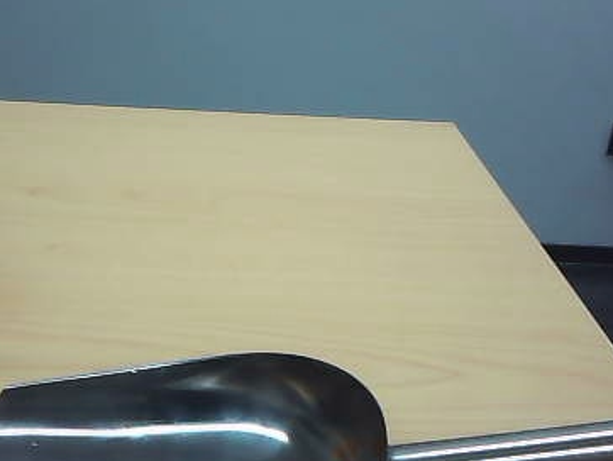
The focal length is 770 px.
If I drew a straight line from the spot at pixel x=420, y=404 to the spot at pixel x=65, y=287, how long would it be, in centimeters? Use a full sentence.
The spot at pixel x=65, y=287 lies at a distance from the spot at pixel x=420, y=404 of about 20.5 cm.
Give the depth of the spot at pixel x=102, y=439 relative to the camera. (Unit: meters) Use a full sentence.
Looking through the camera, the spot at pixel x=102, y=439 is about 0.297 m away.
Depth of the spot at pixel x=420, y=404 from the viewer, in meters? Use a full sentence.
The distance from the camera to the spot at pixel x=420, y=404 is 0.368 m.
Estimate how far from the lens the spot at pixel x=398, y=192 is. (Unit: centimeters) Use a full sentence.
Along the camera's viewing axis, the spot at pixel x=398, y=192 is 58.7 cm out.
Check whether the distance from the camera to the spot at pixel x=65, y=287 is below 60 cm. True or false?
true
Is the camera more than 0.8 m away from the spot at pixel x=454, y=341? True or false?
false
